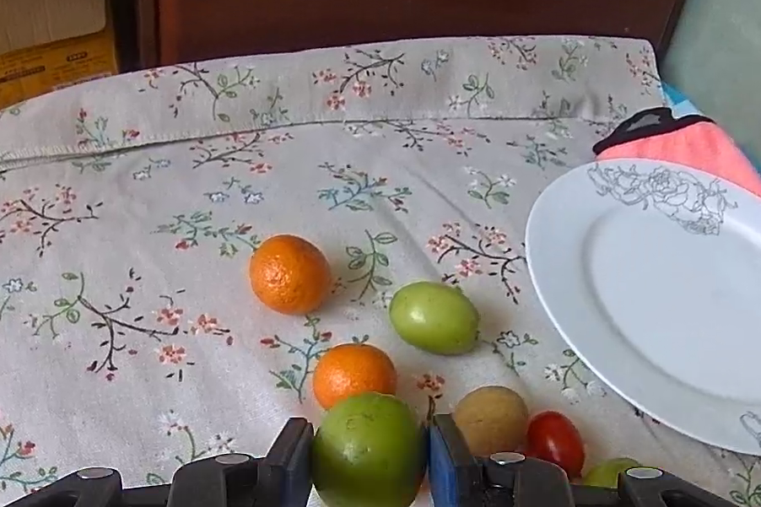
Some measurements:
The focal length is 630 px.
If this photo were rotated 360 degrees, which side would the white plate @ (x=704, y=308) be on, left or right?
right
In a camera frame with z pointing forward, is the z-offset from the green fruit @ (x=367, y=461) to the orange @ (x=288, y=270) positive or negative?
positive
